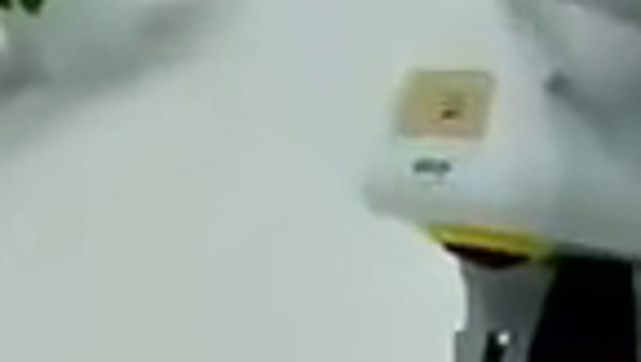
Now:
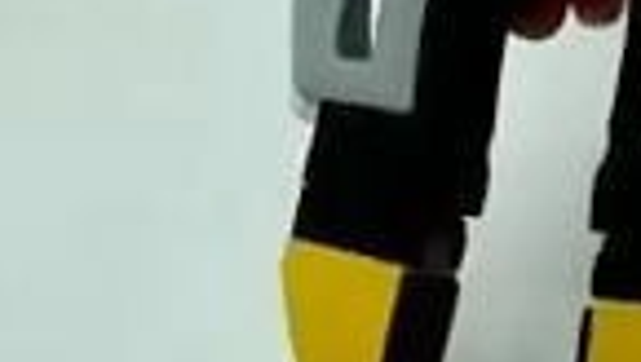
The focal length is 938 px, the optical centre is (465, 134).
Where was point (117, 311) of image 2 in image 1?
out of view
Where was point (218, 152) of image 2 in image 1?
out of view
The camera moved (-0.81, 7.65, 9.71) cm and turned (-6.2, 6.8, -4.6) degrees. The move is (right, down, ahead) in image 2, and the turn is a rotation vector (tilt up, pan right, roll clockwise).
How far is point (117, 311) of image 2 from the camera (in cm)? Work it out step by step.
Same point in image 1: out of view, so can't triangulate
Depth ≈ 19.6 cm
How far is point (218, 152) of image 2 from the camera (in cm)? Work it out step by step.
Same point in image 1: out of view, so can't triangulate
Depth ≈ 25.3 cm
